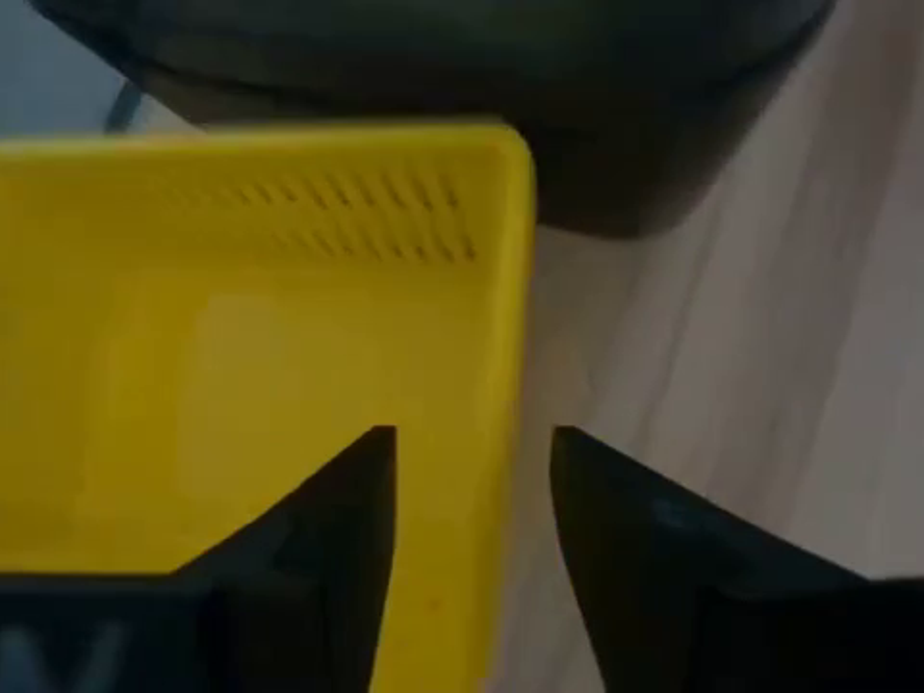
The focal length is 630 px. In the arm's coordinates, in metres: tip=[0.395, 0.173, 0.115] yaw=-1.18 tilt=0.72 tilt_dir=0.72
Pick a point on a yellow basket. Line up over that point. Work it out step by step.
Yellow basket: pixel (206, 299)
Spot straight below the gripper: (551, 509)
Offset right in the image ≈ -0.126 m
Offset up in the image ≈ 0.081 m
Image right, in the arm's axes = (cos(yaw), sin(yaw)) = (cos(-1.18), sin(-1.18)) = (0.381, -0.925)
Image up, in the arm's axes = (-sin(yaw), cos(yaw)) = (0.925, 0.381)
Move = offset right · image right + offset up · image up = -0.126 · (0.381, -0.925) + 0.081 · (0.925, 0.381) = (0.027, 0.147) m
New position = tip + move = (0.395, 0.173) + (0.027, 0.147) = (0.422, 0.320) m
Distance to move = √(0.027² + 0.147²) = 0.149 m
Lined up before the move (within 0.02 m)? 0.149 ≥ 0.02, so no
